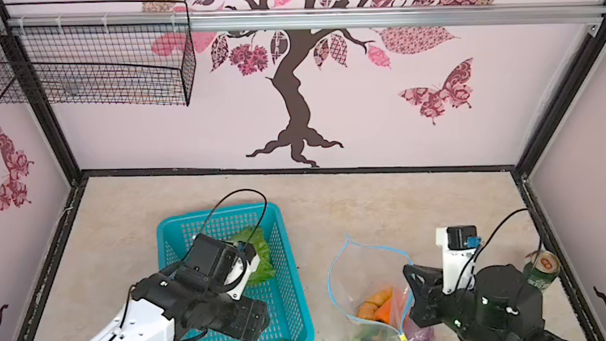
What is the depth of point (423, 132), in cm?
120.1
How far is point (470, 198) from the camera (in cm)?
119.2
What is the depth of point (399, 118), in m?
1.17
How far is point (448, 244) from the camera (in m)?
0.64
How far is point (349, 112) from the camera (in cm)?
116.4
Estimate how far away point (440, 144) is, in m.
1.24
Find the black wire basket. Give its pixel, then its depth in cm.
(76, 52), 96.5 cm
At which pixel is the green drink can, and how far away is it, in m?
(543, 267), 0.921 m
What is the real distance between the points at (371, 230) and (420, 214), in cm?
13.6
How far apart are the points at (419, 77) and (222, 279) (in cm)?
70.1
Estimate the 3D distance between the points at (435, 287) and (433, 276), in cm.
2.6
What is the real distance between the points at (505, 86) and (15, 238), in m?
1.17
